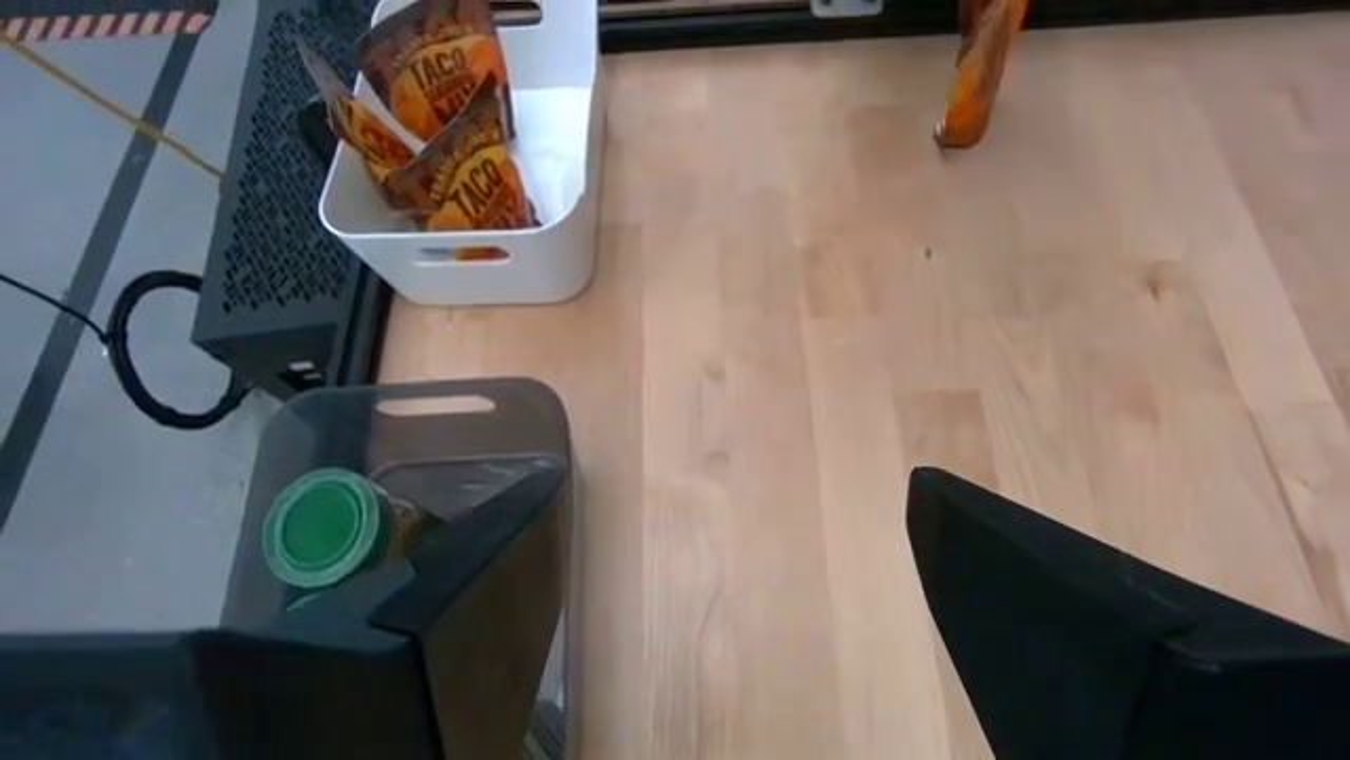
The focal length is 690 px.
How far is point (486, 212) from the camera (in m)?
0.36
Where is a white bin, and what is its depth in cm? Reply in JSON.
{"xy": [541, 275], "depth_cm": 38.5}
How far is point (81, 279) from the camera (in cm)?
147.1
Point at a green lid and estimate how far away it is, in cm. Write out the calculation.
Position in the image: (325, 530)
Opposite edges: (265, 557), (378, 500)
Size in the image = √((378 − 265)² + (557 − 500)²) = 127 px
Actual size ≈ 4.4 cm
Distance = focal length × actual size / size in the image = 690 × 4.4 / 127 = 23.9 cm
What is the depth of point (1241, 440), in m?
0.36
